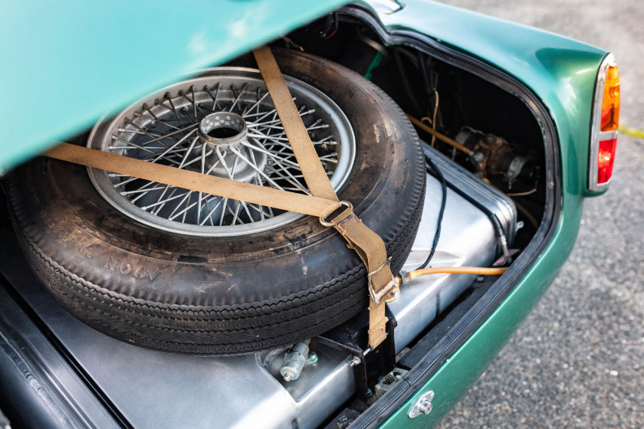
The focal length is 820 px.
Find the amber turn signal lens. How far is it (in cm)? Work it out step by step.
Location: (611, 100)
Edge pixels: (609, 130), (612, 66)
Size in the image = √((612 - 609)² + (130 - 66)²) = 64 px
Actual size ≈ 11.3 cm
Distance = focal length × actual size / size in the image = 820 × 11.3 / 64 = 144.8 cm
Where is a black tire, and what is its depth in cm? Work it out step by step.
Location: (225, 268)
Edge pixels: (44, 283), (422, 198)
Size in the image = √((422 - 44)² + (283 - 198)²) = 387 px
Actual size ≈ 54.2 cm
Distance = focal length × actual size / size in the image = 820 × 54.2 / 387 = 114.8 cm
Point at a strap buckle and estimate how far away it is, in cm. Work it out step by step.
Location: (383, 289)
Edge pixels: (376, 304), (388, 257)
Size in the image = √((388 - 376)² + (304 - 257)²) = 49 px
Actual size ≈ 6.9 cm
Distance = focal length × actual size / size in the image = 820 × 6.9 / 49 = 115.5 cm
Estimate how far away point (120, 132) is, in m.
1.375
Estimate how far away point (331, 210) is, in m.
1.171
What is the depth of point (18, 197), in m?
1.217
